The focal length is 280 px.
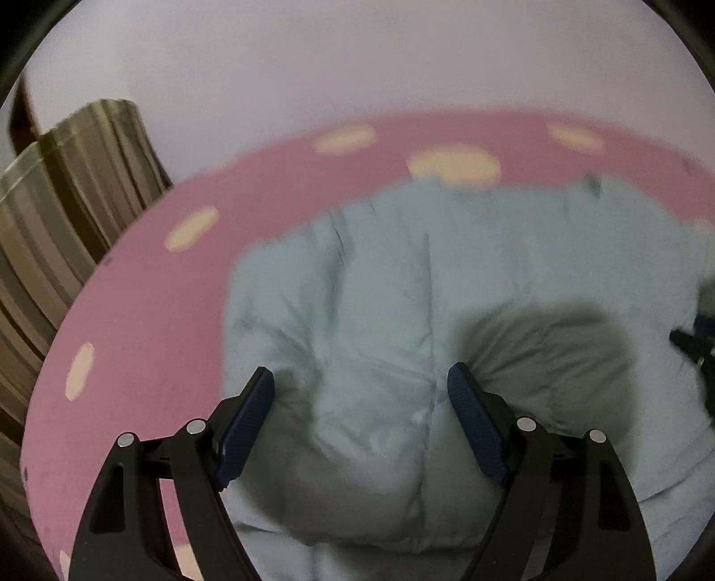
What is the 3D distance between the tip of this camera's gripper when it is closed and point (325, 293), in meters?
0.048

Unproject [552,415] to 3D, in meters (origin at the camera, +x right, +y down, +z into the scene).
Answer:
(0.080, 0.048, 0.088)

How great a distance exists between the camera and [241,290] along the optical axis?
0.171 meters

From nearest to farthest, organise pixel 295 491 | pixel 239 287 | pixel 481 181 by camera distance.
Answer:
pixel 295 491 < pixel 239 287 < pixel 481 181

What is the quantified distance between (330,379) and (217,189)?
0.460m

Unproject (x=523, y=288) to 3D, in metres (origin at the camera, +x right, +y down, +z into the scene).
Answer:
(0.085, -0.006, 0.127)

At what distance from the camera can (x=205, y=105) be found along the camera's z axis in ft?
1.635

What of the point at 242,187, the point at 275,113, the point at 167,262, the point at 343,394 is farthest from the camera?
the point at 275,113

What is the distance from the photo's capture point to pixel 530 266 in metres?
0.136

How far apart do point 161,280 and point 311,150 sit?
0.309 metres

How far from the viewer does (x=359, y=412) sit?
111 millimetres

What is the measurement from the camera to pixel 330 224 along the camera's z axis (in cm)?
18.6

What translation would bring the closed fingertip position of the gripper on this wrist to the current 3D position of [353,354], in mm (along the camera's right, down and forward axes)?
(-3, -10, -1)

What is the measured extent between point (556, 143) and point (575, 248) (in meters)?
0.258

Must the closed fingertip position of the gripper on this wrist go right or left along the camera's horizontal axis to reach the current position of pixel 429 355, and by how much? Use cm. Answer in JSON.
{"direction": "right", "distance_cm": 3.1}

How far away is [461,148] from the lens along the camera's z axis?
28.6 cm

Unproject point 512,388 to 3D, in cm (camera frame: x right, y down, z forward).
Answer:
(6.6, 3.7, 10.2)

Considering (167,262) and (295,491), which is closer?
(295,491)

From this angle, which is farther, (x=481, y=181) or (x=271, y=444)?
(x=481, y=181)

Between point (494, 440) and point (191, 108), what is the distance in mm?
863

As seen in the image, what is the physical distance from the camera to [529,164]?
0.778 feet

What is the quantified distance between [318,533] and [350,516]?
16mm

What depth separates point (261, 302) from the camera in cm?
15.8

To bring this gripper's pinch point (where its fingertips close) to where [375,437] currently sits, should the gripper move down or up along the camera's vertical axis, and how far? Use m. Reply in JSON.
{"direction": "down", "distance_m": 0.021}

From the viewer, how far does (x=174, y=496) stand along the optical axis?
0.366ft

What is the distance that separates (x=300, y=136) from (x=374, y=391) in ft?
1.853

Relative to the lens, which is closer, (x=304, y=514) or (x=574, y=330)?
(x=304, y=514)
